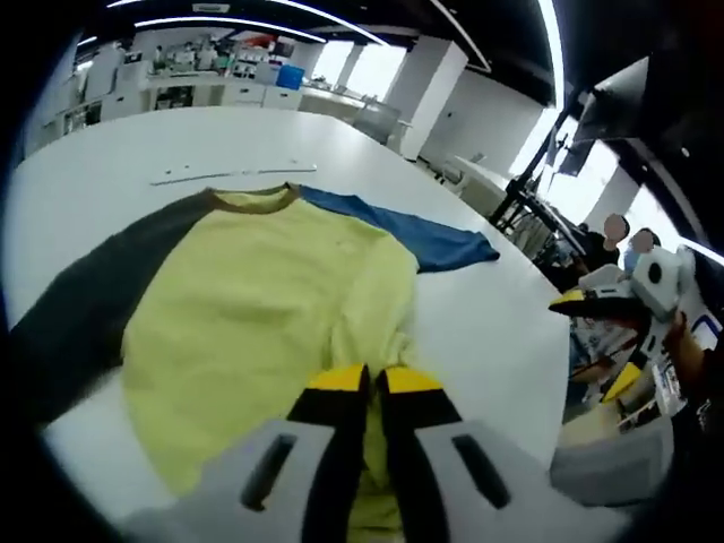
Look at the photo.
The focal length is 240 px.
Q1. Looking at this photo, what's the depth of the spot at <444, 235>?
A1. I'd estimate 397mm.

Q2. The spot at <489, 233> is how far from the camera?
A2. The spot at <489, 233> sits about 550mm away.

Q3. Give me the range from the camera to the spot at <348, 318>.
A3. 193mm from the camera.

Q4. does the spot at <344, 335> exceed 300mm in distance from the camera
(Y/N)
A4. N

Q5. Judging from the image, how far is the spot at <348, 318> from the spot at <489, 233>?
A5. About 495mm apart.

Q6. How far is the spot at <326, 351> from where the picture was taken?
A6. Roughly 169mm from the viewpoint.

Q7. Depth-wise, how much farther is the spot at <252, 149> than the spot at <269, 186>?
A7. 71mm more distance.

Q8. Estimate how far the spot at <444, 235> lies from the spot at <269, 186> in the physical scene.
A8. Around 293mm.

